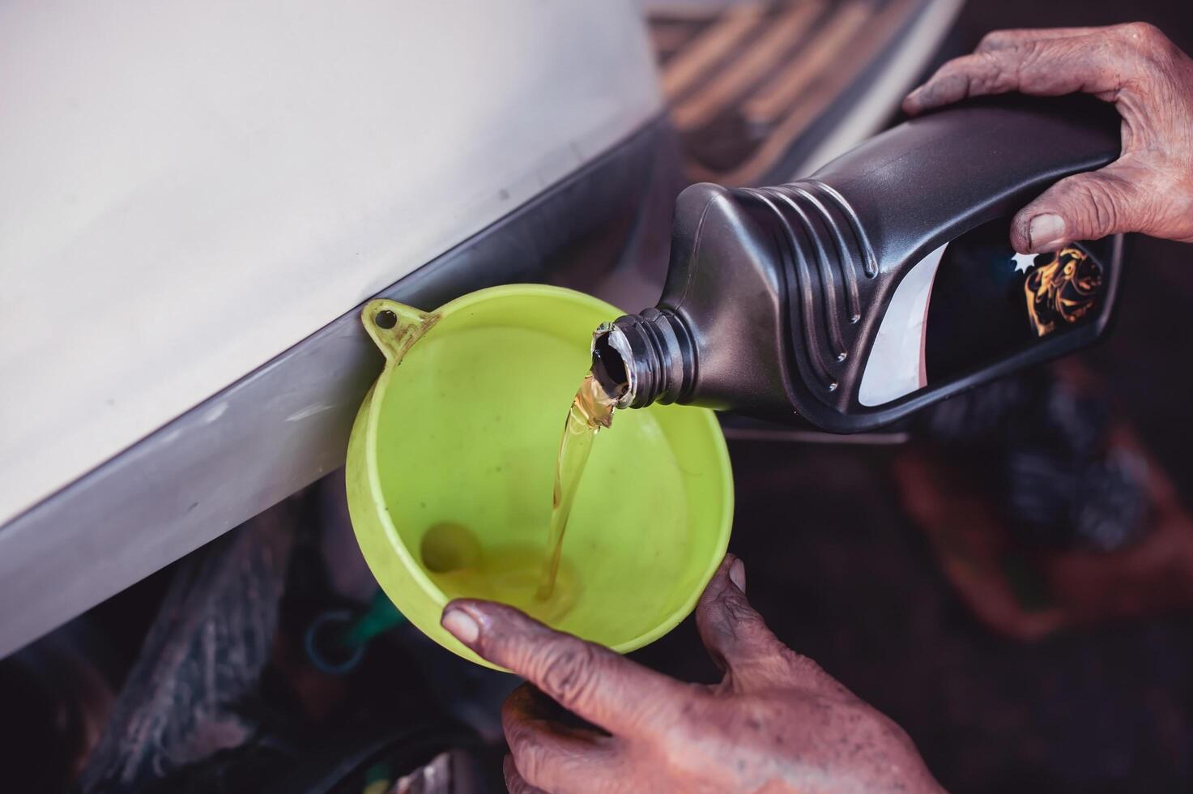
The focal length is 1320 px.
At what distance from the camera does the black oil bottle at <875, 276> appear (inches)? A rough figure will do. 17
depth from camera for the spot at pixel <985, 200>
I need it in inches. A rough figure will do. 18
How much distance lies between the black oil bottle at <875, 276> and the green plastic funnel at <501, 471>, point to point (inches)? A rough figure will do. 6
